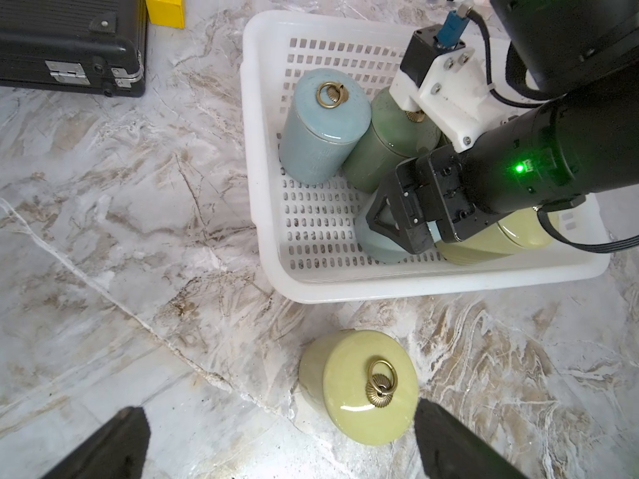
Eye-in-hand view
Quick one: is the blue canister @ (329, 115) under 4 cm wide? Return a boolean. false
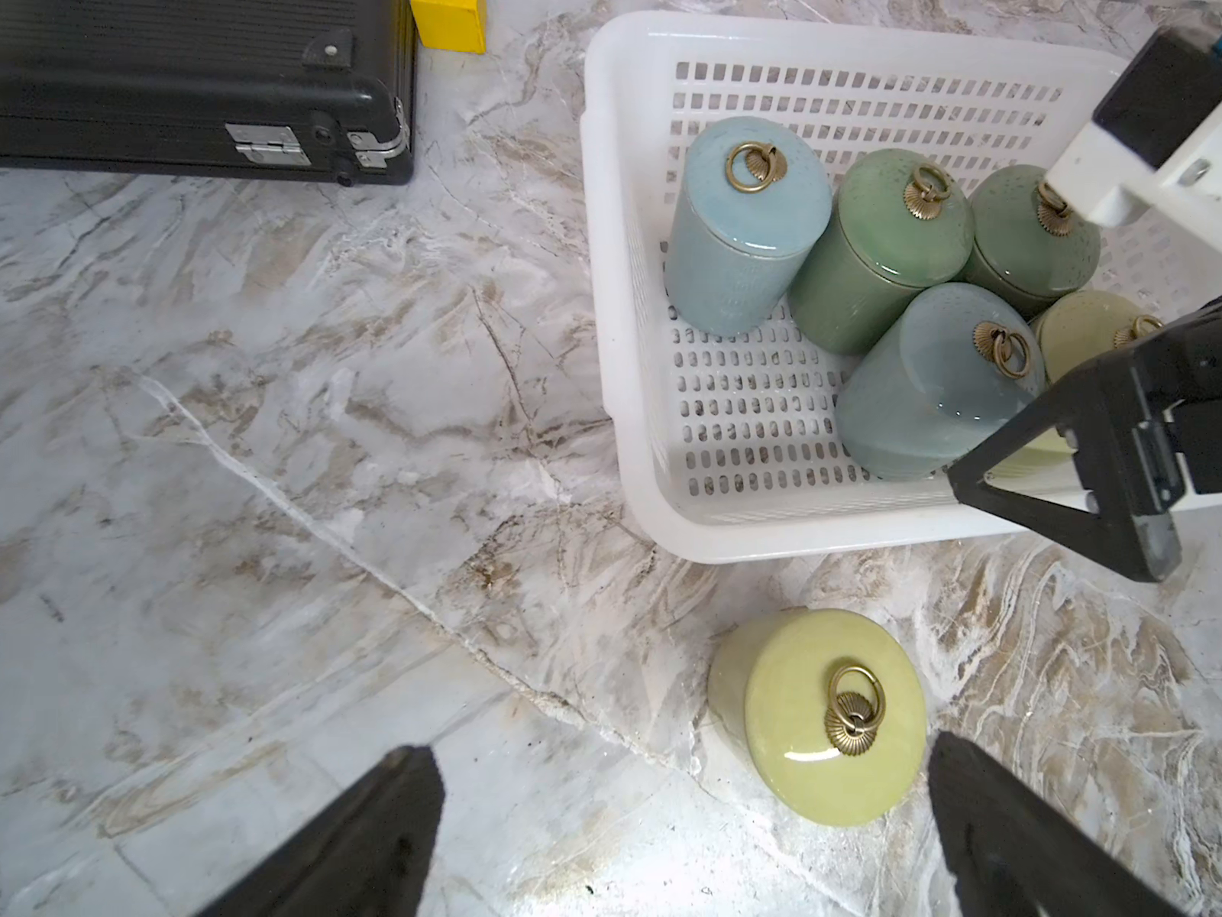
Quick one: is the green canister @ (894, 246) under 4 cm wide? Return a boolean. false
